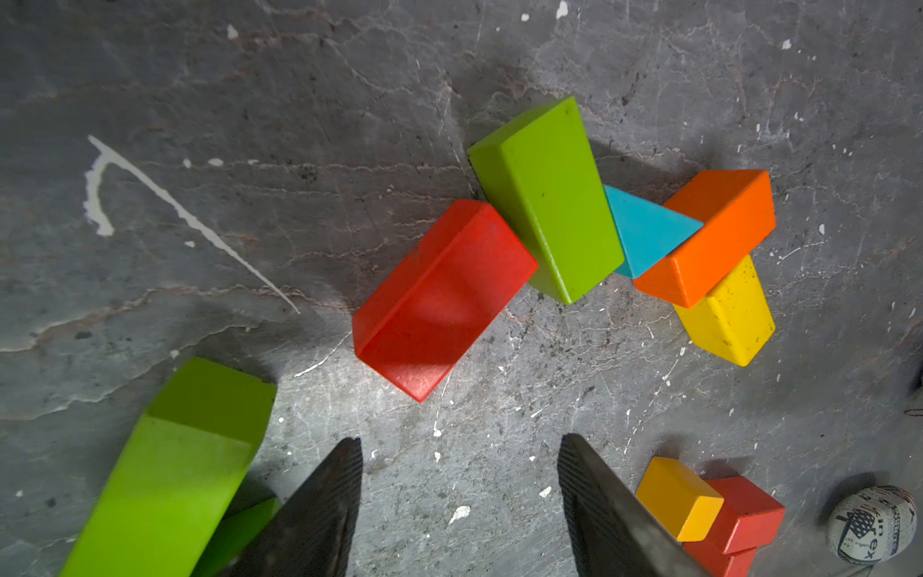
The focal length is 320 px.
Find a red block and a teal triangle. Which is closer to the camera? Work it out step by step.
Red block: at (450, 287), depth ≈ 9.9 cm
Teal triangle: at (652, 227), depth ≈ 12.2 cm
Depths: 9.9 < 12.2
Closer to the camera: red block
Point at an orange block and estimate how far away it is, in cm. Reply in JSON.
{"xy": [726, 199], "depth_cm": 13.8}
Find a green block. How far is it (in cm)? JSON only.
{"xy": [200, 429], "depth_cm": 8.6}
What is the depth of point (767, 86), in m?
0.166
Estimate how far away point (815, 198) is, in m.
0.204
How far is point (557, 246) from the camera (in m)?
0.109
